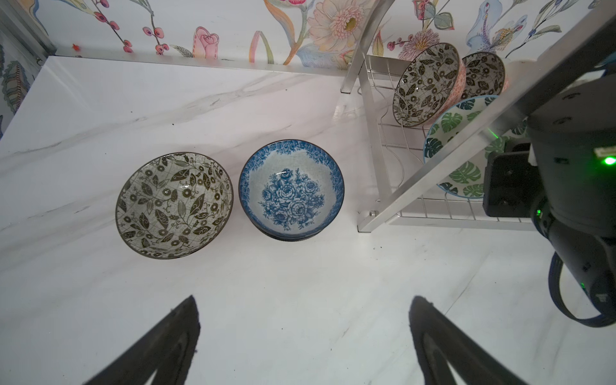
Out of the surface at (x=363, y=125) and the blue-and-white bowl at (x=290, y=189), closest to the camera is the blue-and-white bowl at (x=290, y=189).
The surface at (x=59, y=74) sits 340 millimeters from the camera.
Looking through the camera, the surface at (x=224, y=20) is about 381 millimeters away.
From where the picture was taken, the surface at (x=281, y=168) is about 287 millimeters away.
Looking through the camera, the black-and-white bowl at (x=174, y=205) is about 272 millimeters away.
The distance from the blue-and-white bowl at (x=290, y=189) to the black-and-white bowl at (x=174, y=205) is 148 millimeters.
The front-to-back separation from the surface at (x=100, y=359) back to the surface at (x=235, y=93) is 168 millimeters.
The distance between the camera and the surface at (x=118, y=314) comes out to 230 millimeters.
